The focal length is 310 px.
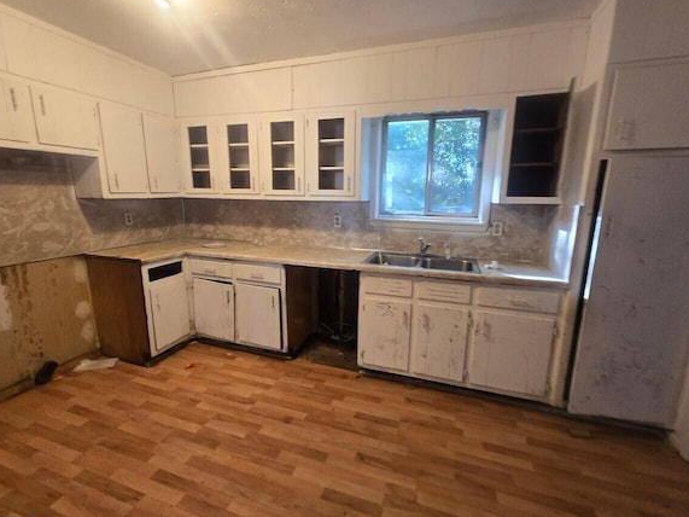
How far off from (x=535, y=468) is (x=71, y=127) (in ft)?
12.2

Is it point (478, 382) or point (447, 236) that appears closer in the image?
point (478, 382)

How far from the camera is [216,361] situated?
2.70m

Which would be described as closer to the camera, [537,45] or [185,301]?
[537,45]

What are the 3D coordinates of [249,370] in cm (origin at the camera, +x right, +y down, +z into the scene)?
(-80, 93, 259)

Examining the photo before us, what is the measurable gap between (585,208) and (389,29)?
1.70m

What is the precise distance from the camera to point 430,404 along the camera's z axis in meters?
2.24

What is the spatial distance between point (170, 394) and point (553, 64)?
3.47 m

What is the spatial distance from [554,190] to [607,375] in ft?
3.99

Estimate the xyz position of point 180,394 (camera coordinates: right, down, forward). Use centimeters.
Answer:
(-121, 99, 226)

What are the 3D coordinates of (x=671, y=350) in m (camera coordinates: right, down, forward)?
(1.88, 0.53, 1.88)

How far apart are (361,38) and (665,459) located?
10.6ft

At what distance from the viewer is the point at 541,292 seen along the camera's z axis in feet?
6.82

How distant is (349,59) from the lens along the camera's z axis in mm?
2473

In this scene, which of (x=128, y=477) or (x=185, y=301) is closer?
(x=128, y=477)

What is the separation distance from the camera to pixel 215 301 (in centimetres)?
283

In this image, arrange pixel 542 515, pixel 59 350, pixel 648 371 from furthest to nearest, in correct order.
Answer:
1. pixel 59 350
2. pixel 648 371
3. pixel 542 515

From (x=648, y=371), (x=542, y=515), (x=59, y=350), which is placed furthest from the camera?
(x=59, y=350)

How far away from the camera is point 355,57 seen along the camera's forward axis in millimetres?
2455

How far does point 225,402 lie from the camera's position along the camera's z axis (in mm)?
2185

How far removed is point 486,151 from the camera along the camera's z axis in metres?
2.60

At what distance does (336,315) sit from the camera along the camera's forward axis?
3237 millimetres

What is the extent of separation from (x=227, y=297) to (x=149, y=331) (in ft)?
2.16
